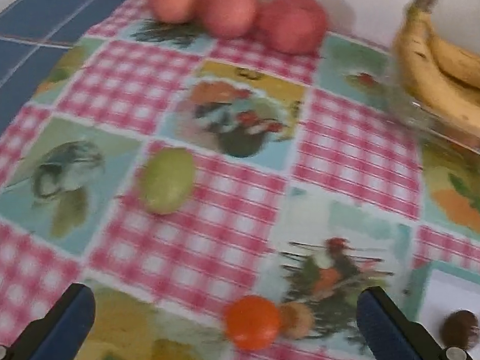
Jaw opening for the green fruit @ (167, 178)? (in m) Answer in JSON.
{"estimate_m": 0.039}
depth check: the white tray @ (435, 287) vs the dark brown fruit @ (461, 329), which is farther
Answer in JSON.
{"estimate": "white tray"}
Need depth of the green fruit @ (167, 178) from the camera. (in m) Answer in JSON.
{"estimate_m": 0.216}
